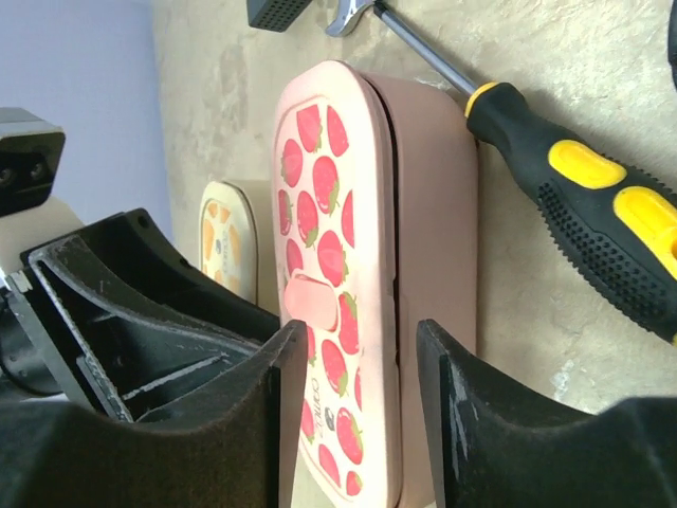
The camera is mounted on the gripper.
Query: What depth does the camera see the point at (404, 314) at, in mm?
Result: I'd say 158mm.
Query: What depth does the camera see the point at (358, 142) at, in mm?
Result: I'd say 154mm.
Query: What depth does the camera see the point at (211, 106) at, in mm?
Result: I'd say 493mm.
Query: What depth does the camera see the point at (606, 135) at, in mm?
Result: I'd say 133mm.
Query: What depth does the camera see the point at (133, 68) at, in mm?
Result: I'd say 743mm.
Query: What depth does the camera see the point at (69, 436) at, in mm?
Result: I'd say 35mm.
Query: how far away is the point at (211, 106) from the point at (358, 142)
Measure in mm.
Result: Around 385mm, point to point.
